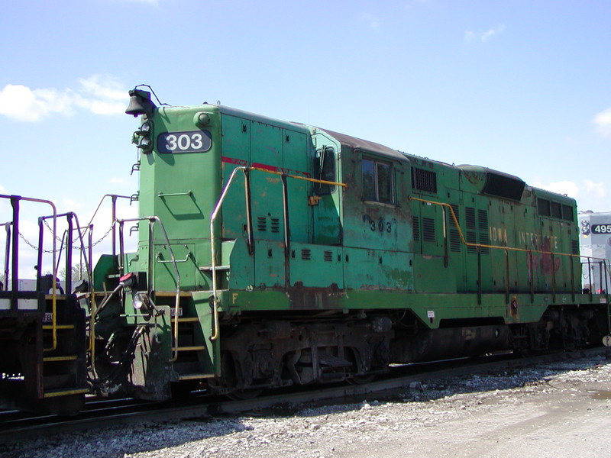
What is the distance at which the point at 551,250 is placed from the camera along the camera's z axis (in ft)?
45.5

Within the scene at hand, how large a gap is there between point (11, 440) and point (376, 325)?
189 inches

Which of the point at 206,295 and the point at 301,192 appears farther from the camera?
the point at 301,192

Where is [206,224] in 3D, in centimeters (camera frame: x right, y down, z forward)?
(-119, -6, 747)

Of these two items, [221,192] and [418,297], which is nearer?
[221,192]

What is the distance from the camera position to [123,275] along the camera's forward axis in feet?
24.5

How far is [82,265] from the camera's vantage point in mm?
7441

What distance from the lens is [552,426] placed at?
6168mm

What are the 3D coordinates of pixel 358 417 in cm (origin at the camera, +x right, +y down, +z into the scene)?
(57, 201, 660)

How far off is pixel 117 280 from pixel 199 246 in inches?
47.7

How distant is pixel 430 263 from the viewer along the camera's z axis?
9.59 meters

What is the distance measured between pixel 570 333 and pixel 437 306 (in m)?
5.77

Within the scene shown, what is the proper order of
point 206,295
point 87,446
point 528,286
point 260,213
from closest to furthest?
point 87,446
point 206,295
point 260,213
point 528,286

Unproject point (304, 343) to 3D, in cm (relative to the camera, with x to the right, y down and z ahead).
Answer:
(-1, 147, 791)

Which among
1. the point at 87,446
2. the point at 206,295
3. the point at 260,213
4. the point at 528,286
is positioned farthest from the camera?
the point at 528,286

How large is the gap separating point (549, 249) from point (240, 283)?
9272 mm

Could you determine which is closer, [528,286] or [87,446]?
[87,446]

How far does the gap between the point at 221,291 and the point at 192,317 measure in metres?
0.43

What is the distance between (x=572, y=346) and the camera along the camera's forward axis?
44.3ft

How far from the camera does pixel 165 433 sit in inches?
229

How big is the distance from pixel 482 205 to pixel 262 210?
5.60m

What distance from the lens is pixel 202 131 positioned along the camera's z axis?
7660 millimetres

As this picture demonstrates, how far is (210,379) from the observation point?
6766 mm
